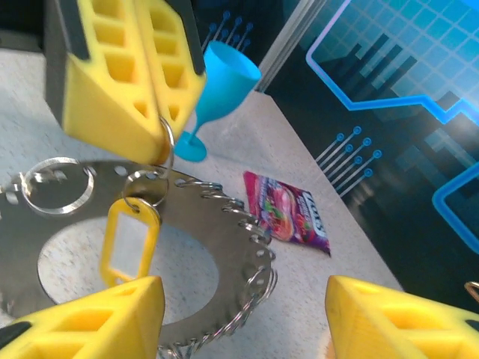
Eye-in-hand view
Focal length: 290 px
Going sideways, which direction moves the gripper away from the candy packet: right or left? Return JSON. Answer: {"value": "left"}
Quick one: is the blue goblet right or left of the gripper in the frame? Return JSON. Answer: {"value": "left"}
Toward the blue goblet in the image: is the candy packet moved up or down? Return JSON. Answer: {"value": "up"}
